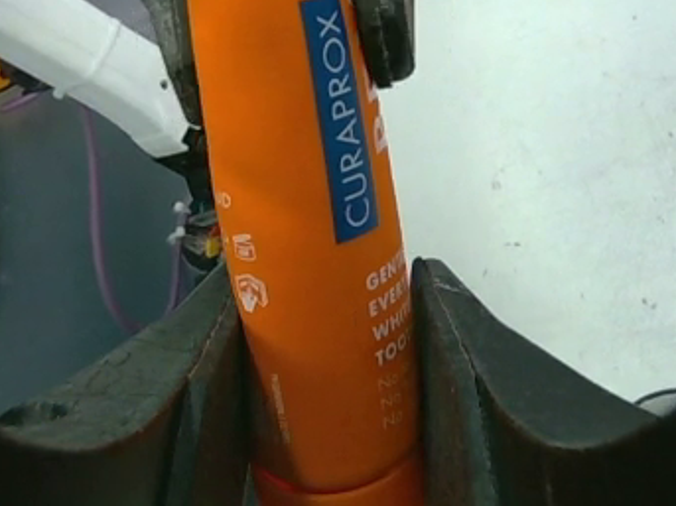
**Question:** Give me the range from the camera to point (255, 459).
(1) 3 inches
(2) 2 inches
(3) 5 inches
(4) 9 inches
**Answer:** (3)

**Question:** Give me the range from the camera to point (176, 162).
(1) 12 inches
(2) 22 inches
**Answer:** (2)

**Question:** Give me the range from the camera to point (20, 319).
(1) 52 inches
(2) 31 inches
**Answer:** (2)

